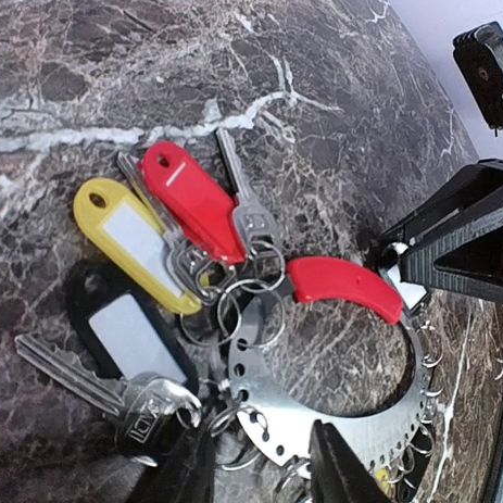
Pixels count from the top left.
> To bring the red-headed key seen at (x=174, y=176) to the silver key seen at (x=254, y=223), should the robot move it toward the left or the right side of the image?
right
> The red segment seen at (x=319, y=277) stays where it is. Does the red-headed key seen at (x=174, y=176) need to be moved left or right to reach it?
right
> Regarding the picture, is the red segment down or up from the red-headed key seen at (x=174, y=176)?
down
